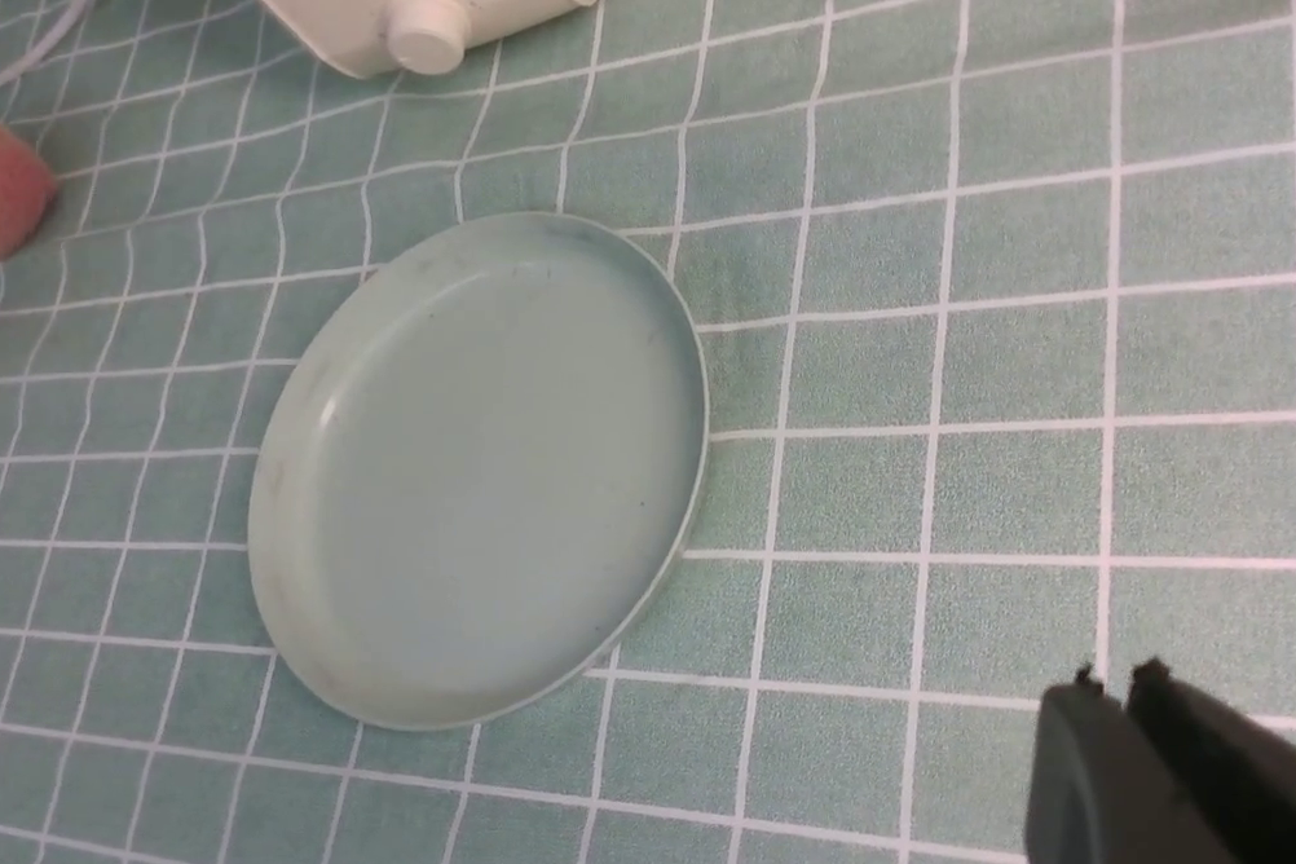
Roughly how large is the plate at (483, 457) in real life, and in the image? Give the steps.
Actual size ≈ 19.0 cm
Edge pixels: (357, 718), (602, 227)
Size in pixels = sqrt((602 - 357)^2 + (718 - 227)^2) = 549 px
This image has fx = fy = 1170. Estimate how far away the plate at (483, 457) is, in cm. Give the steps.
Depth = focal length * actual size / size in pixels = 1170 * 19.0 / 549 = 40.5 cm
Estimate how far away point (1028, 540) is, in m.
0.328
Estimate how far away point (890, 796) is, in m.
0.322
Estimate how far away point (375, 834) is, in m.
0.396
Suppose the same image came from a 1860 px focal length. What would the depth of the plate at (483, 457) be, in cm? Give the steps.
Depth = focal length * actual size / size in pixels = 1860 * 19.0 / 549 = 64.4 cm
